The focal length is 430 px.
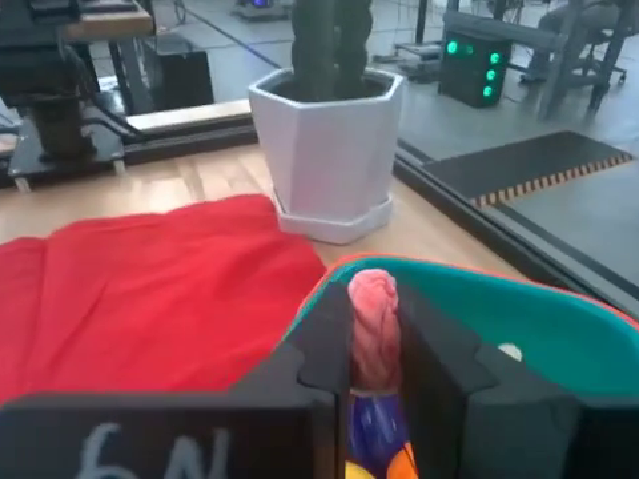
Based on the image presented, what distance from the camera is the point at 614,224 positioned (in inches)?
78.19

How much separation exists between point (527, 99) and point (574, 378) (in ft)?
12.62

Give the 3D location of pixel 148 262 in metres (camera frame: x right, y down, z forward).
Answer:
(-0.155, 0.021, 0.396)

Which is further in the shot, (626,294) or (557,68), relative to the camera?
(557,68)

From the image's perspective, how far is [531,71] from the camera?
3331mm

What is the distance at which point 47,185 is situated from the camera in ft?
1.72

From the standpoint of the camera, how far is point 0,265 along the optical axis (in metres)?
0.39

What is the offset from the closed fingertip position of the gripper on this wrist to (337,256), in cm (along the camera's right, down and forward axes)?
(0.4, -0.2, 30.5)

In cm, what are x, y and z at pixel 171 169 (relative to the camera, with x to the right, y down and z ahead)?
(-19.0, -9.0, 55.9)

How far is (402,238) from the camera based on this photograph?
43.5 cm

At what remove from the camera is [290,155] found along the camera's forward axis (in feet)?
1.23

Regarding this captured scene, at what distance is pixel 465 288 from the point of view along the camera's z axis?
257 millimetres

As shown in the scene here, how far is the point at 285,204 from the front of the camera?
0.42 m

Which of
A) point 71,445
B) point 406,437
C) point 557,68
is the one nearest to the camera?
point 71,445

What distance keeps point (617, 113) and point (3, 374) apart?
4.01 meters

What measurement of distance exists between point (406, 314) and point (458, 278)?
18.0 centimetres

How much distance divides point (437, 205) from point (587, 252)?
169.0cm

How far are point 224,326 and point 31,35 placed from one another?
375 millimetres

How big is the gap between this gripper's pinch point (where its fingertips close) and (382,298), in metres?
0.01

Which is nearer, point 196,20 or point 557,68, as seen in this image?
point 557,68

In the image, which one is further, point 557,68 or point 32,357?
point 557,68

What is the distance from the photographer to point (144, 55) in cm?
246.7

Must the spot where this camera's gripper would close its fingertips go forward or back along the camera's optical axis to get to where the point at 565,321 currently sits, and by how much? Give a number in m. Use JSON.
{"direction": "forward", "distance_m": 0.125}

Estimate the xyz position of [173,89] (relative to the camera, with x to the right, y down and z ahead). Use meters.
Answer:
(-0.794, -0.818, 2.367)

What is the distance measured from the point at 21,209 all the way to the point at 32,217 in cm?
2.6

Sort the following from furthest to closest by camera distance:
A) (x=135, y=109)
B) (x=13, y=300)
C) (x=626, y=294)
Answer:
(x=135, y=109), (x=626, y=294), (x=13, y=300)

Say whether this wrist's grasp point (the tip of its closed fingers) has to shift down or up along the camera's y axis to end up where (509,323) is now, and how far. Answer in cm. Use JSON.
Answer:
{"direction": "down", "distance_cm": 3.3}
